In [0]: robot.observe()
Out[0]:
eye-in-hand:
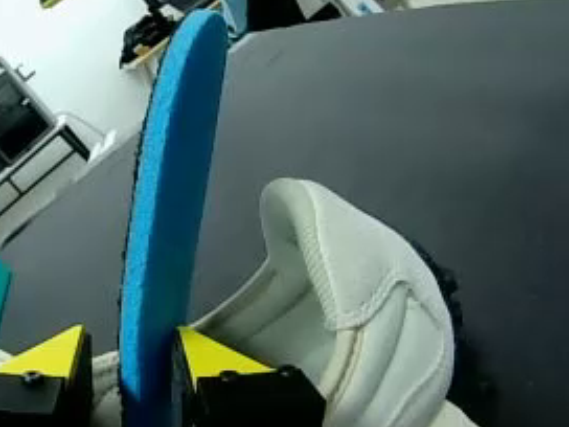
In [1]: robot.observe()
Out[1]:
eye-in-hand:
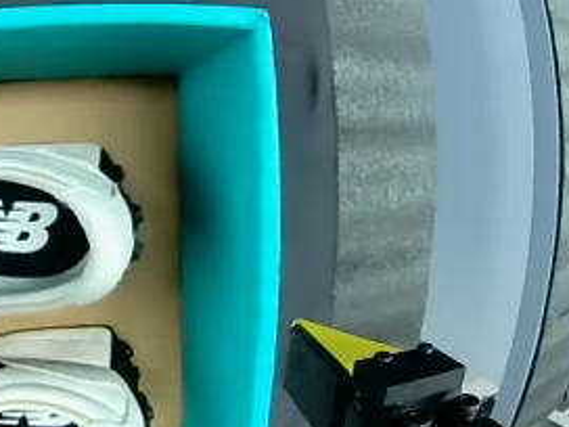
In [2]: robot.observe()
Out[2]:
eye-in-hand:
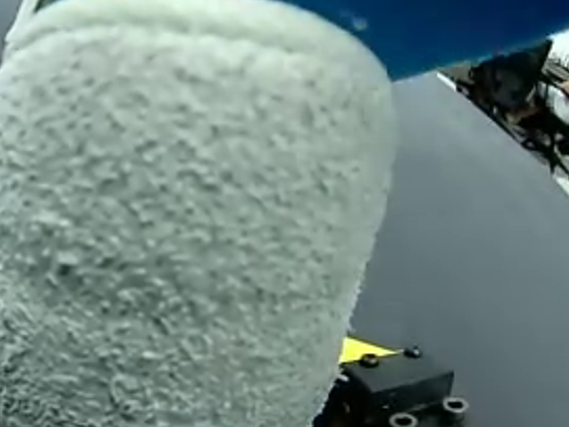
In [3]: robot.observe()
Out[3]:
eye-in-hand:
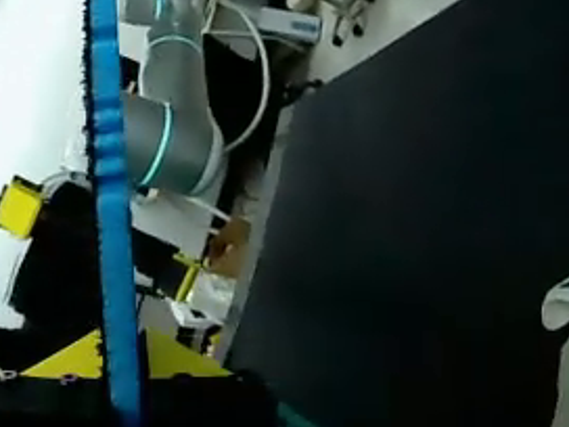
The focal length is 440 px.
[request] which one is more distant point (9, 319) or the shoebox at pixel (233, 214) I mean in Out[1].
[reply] Point (9, 319)
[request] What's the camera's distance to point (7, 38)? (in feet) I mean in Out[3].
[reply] 8.7 feet
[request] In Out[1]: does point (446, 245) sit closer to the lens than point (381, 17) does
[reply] No
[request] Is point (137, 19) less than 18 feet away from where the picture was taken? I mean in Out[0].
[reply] Yes
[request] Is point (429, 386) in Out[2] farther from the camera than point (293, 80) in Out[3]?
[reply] No
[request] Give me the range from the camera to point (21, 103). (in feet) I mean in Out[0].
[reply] 7.3 feet
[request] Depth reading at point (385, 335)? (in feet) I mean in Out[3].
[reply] 1.9 feet
